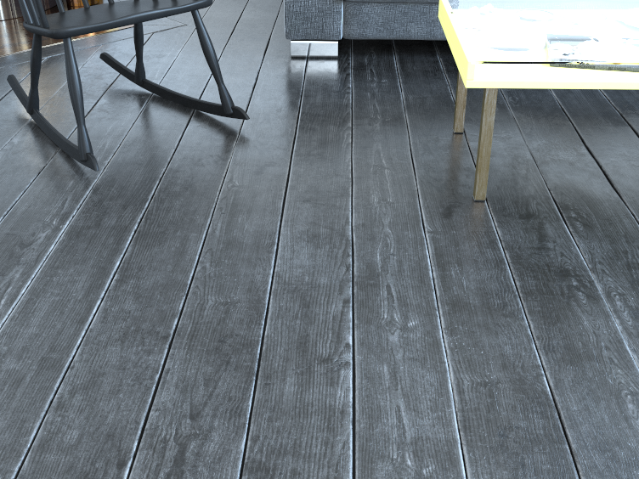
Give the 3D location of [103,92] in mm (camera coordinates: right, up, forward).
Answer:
(-763, 519, 2591)

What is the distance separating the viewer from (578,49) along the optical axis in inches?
380

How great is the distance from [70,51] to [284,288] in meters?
0.92

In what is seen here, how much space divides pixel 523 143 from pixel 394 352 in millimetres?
1028

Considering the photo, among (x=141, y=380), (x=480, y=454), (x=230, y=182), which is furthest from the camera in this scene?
(x=230, y=182)

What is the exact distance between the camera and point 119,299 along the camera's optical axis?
1.57 meters

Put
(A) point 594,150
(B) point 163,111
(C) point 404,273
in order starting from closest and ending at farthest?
(C) point 404,273, (A) point 594,150, (B) point 163,111

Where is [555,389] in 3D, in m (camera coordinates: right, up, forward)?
(0.41, -0.26, 1.35)

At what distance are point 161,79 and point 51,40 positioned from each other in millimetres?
740

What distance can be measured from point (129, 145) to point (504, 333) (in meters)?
1.27

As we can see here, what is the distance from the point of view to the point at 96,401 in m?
1.33

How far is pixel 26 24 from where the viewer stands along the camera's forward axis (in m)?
2.10

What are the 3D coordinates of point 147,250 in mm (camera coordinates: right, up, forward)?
(-398, -23, 1733)

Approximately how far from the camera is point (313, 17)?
2792 mm

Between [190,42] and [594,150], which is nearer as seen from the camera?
[594,150]

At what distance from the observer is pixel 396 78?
2.69 metres

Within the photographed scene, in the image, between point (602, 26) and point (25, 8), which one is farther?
point (602, 26)

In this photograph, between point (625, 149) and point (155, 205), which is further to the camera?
point (625, 149)

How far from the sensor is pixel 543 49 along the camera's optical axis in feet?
32.3

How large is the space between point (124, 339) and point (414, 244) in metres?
0.69

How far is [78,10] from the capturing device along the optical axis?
2.28 metres

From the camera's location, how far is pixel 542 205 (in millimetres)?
1898

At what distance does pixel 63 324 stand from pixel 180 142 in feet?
2.85
